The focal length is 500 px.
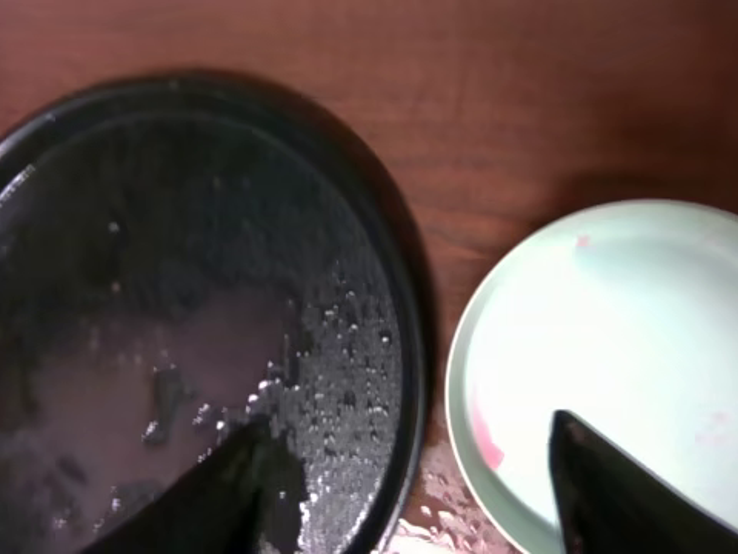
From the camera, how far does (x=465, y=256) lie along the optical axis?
278 millimetres

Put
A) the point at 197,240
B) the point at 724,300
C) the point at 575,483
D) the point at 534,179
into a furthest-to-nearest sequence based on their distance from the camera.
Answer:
1. the point at 197,240
2. the point at 534,179
3. the point at 724,300
4. the point at 575,483

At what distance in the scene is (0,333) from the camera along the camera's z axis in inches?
13.88

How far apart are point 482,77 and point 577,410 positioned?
190 mm

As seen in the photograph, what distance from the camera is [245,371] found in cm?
30.3

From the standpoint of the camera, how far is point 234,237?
0.311 m

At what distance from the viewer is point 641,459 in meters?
0.242

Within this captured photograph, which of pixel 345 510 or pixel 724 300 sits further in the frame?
pixel 345 510

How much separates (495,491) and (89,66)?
377 millimetres

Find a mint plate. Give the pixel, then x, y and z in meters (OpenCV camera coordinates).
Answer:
[677, 354], at (0.154, 0.039, 0.239)

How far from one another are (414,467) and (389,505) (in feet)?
0.088

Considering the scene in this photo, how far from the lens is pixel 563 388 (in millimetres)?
252

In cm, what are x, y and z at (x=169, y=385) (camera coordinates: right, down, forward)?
(-12.3, 6.7, 31.6)

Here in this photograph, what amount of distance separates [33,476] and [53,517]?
0.100 ft

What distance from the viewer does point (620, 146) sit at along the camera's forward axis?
0.855 feet

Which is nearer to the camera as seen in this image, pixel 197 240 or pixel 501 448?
pixel 501 448

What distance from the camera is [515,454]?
10.10 inches

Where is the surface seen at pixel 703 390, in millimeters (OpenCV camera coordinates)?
(165, 56, 235)
